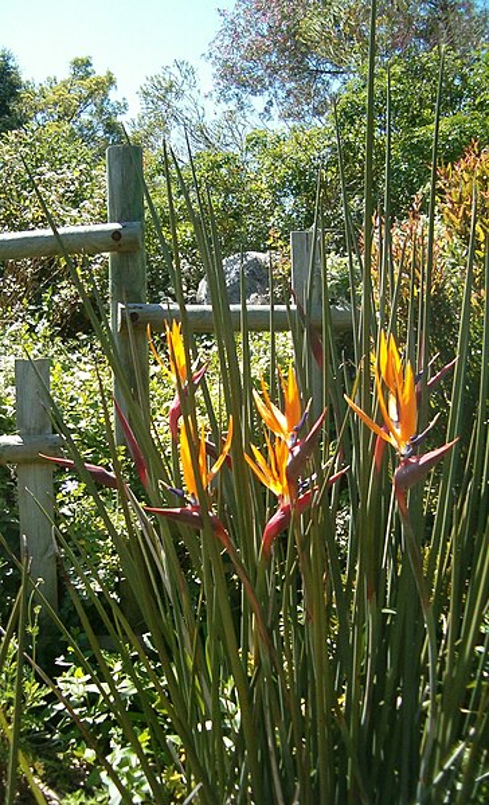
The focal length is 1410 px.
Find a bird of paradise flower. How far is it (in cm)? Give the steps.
Position in the image: (285, 457)
Endpoints: (268, 558), (289, 364)
Span in the image = √((289 - 268)² + (558 - 364)²) = 195 px
Physical span ≈ 35.3 cm
Depth = focal length · physical span / span in the image = 1410 · 35.3 / 195 = 255.2 cm
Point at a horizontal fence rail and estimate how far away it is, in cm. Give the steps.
Position in the image: (207, 316)
Endpoints: (118, 316), (349, 319)
Span in the image = √((349 - 118)² + (319 - 316)²) = 231 px
Physical span ≈ 80.9 cm
Depth = focal length · physical span / span in the image = 1410 · 80.9 / 231 = 493.8 cm
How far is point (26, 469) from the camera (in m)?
4.740
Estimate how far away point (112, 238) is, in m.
4.972
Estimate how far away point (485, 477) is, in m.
2.828
